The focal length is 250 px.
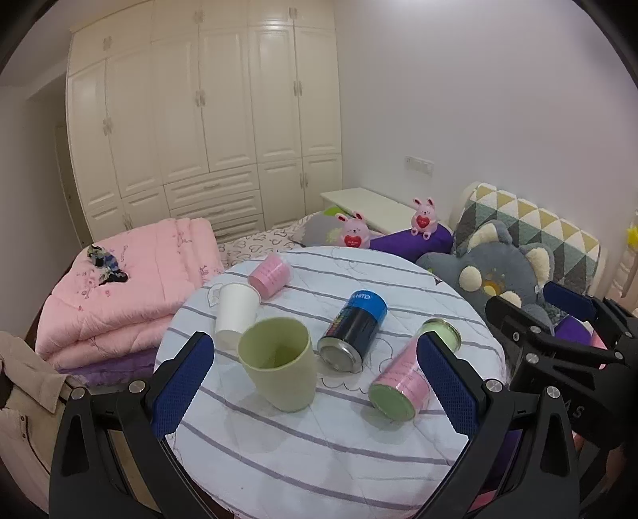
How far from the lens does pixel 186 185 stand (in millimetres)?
1683

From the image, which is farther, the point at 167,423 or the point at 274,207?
the point at 274,207

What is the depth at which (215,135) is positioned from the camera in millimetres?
1603

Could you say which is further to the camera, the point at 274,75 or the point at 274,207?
the point at 274,207

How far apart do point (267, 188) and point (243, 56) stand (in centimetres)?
117.2

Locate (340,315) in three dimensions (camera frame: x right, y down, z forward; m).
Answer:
(0.037, 0.072, 0.328)

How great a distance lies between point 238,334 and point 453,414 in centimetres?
30.9

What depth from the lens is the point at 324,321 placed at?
396mm

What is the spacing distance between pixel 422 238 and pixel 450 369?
937mm

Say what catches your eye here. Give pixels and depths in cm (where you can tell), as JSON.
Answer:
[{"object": "folded pink quilt", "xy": [128, 288], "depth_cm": 74.3}, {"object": "pink cup", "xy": [271, 276], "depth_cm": 43.9}, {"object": "round striped table", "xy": [319, 451], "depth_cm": 21.2}, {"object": "pale green cup", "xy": [279, 363]}, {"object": "white cup", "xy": [235, 315], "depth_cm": 34.3}, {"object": "blue-and-black can", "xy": [355, 331], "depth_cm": 29.8}]

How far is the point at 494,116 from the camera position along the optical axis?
759 mm

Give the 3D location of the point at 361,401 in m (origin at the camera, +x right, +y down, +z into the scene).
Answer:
(0.058, 0.171, 0.266)

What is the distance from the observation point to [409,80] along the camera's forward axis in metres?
1.120

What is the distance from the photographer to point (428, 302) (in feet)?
1.351

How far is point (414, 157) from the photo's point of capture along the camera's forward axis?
1.354m

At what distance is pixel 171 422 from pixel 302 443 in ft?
0.718

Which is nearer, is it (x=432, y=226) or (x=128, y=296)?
(x=128, y=296)

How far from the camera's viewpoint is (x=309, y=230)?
145.4 centimetres
